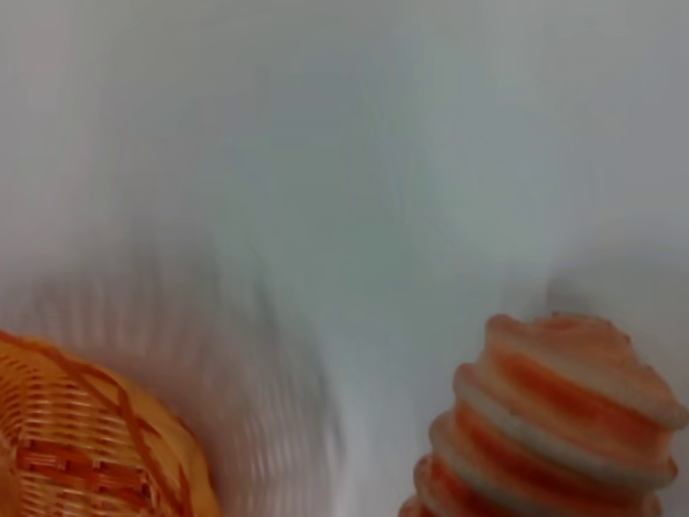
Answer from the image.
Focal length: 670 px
Estimate the camera's range to pixel column 480, row 314. Roughly is fine. Reply in plain English. -> That's 21 cm.
Estimate the camera's range to pixel column 537, row 266. Roughly is fine. Reply in plain English. -> That's 20 cm.
Estimate the camera's range to pixel column 671, row 78. Roughly is fine. Reply in plain English. -> That's 18 cm.
Estimate the camera's range to pixel column 438, row 173. Roughly is fine. Reply in plain English. -> That's 21 cm.
Estimate the camera's range to pixel column 43, row 289. Roughly is fine. Reply in plain English. -> That's 30 cm.
Estimate the camera's range to pixel column 32, row 456. Roughly is fine. Reply in plain English. -> That's 29 cm.
